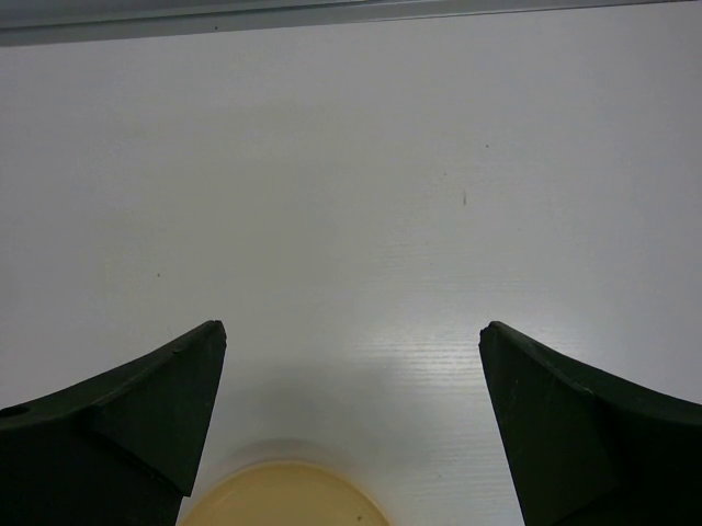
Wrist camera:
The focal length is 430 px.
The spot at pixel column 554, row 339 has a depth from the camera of 376 mm.
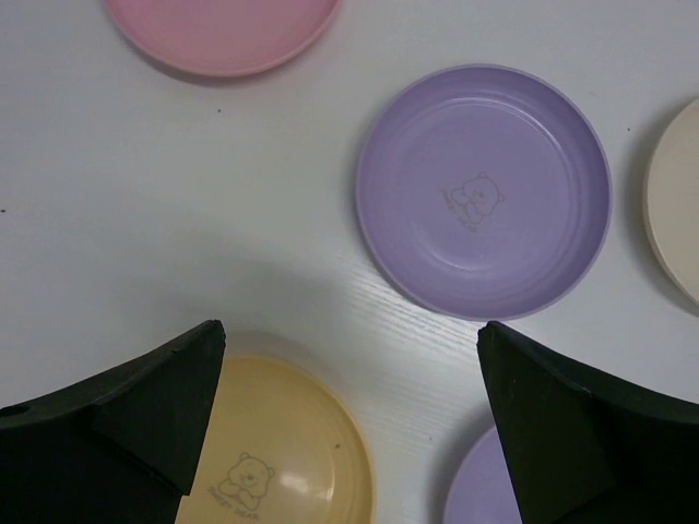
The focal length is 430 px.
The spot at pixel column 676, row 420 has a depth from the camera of 62 mm.
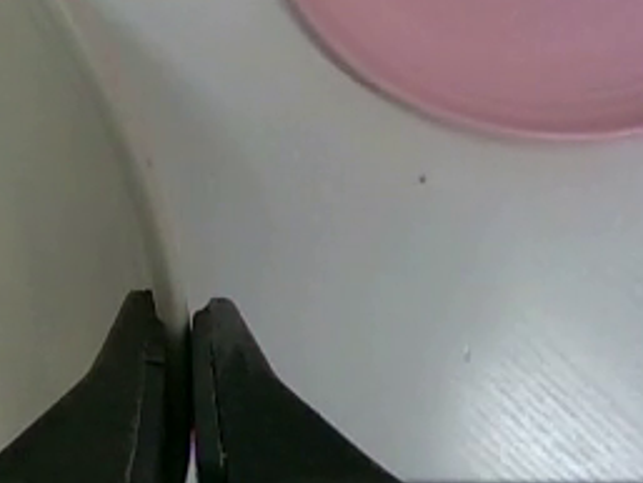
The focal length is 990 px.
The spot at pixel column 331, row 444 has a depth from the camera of 92 mm.
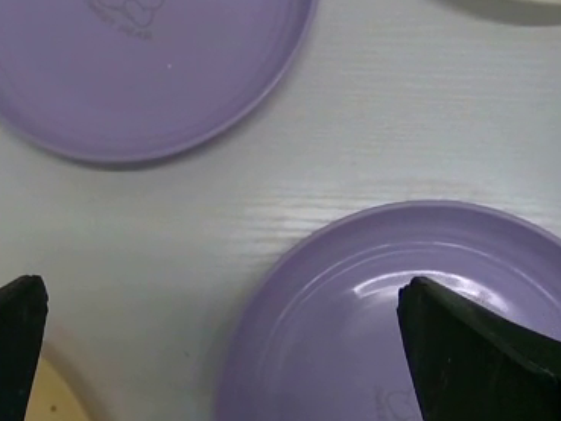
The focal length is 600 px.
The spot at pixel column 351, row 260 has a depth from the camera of 289 mm.
